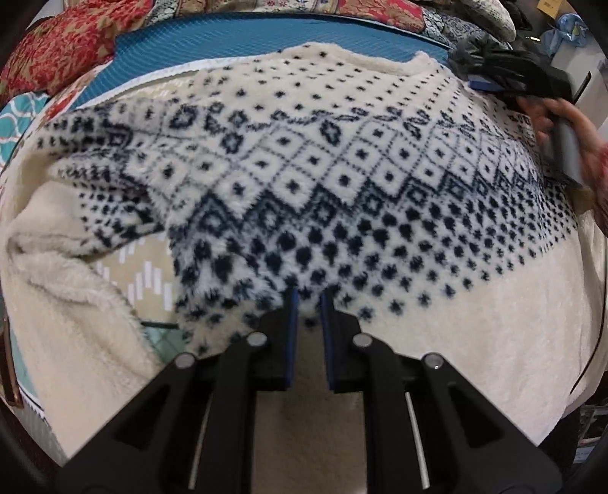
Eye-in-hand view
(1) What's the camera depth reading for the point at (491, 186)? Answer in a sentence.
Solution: The distance from the camera to the point at (491, 186) is 5 inches.
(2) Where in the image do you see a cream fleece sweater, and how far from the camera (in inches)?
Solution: (341, 171), 5 inches
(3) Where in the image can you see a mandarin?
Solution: I can't tell, because I don't see any mandarin.
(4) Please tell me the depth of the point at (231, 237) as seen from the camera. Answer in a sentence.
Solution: The point at (231, 237) appears at a camera distance of 4 inches.
